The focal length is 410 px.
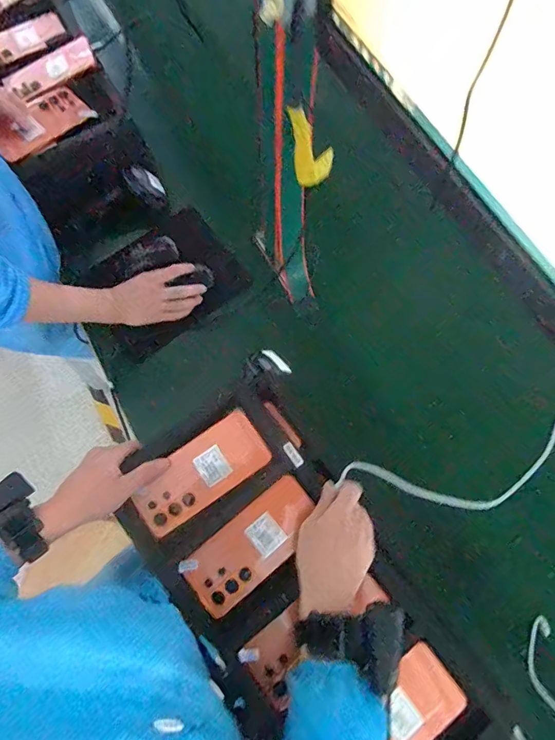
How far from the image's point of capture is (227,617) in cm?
47.9

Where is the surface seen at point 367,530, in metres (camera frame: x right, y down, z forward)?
(0.096, 0.171, 0.439)

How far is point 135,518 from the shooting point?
1.620 feet

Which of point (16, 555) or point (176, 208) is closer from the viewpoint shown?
point (16, 555)

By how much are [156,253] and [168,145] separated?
193 mm

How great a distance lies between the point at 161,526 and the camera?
49.5 centimetres

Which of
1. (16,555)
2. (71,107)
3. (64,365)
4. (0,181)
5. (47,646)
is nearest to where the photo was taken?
(47,646)

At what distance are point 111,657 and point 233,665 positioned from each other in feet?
0.642

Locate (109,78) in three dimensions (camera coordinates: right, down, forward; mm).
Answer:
(-287, -497, 702)

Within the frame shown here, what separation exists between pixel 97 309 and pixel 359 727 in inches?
23.89

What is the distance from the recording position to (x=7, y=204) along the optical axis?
597mm

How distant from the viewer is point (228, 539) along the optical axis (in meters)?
0.497

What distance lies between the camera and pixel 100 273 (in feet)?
2.421

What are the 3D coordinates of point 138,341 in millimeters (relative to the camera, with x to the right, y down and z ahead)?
(-238, -49, 704)

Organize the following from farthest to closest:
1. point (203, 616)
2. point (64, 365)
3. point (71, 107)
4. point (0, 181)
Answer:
point (64, 365) → point (71, 107) → point (0, 181) → point (203, 616)

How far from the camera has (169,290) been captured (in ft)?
2.211

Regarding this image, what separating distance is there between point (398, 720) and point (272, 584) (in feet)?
0.630

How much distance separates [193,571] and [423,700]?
0.961 feet

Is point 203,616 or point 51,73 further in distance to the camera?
point 51,73

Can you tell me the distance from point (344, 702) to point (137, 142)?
2.718ft

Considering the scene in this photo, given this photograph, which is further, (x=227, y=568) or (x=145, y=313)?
(x=145, y=313)

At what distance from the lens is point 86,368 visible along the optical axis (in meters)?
1.393

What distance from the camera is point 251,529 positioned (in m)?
0.499
